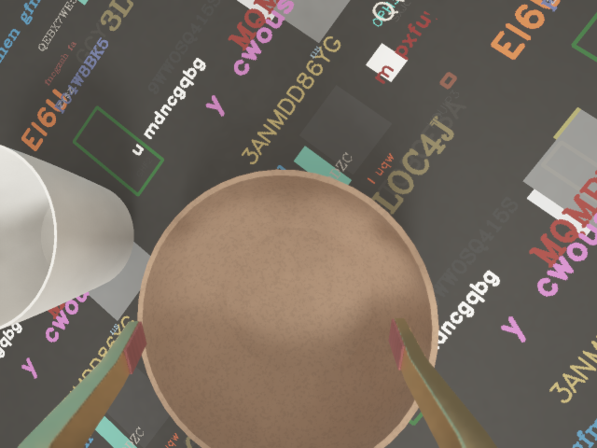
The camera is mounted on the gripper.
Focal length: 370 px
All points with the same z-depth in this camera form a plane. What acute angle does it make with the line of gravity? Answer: about 80 deg
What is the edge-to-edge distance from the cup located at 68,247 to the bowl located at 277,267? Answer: about 3.9 centimeters
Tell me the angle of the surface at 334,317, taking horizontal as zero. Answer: about 0 deg
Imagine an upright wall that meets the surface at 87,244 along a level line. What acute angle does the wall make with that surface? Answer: about 8 deg
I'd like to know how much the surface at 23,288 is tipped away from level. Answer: about 81 deg
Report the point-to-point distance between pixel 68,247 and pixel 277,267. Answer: about 11.7 centimeters
